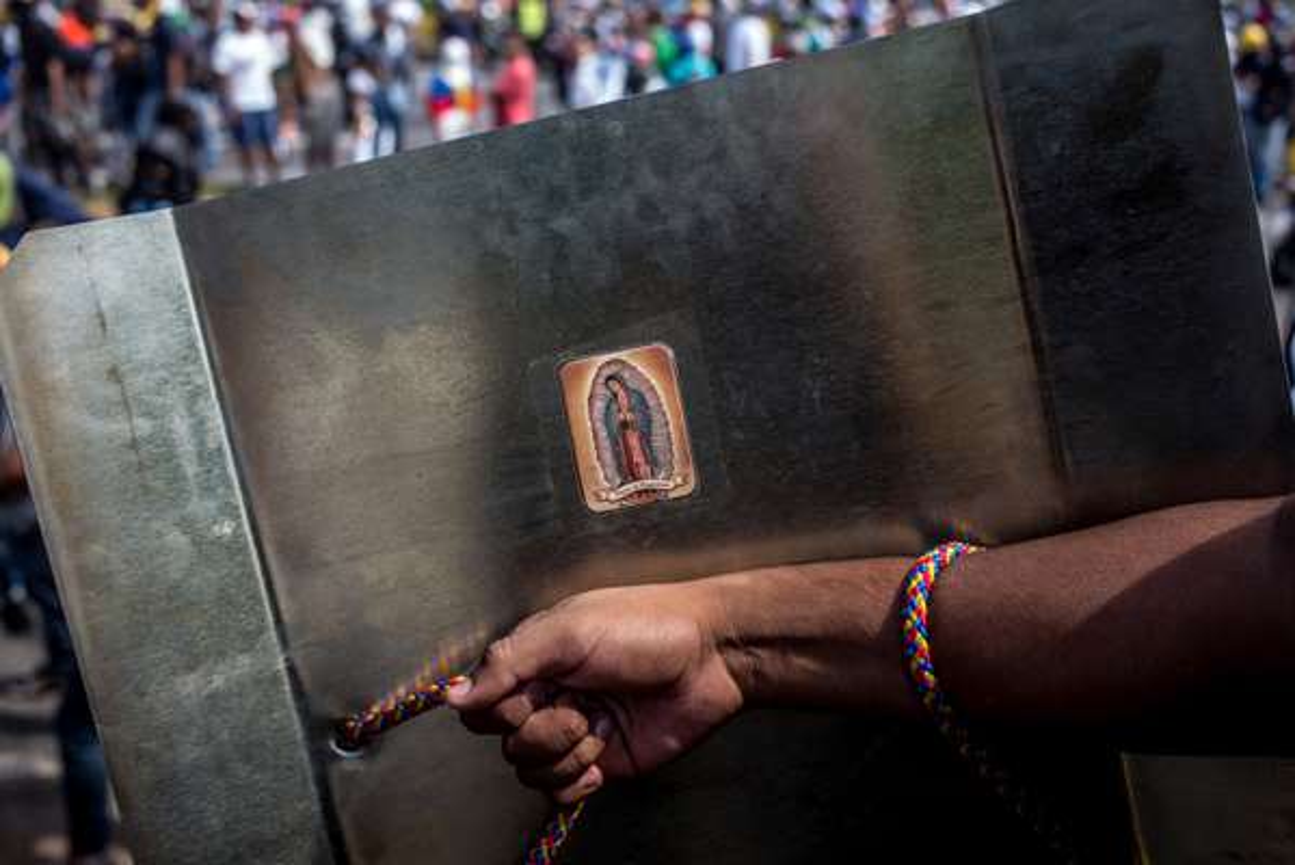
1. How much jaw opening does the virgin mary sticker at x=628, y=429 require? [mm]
52 mm
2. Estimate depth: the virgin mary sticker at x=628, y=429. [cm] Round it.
92 cm
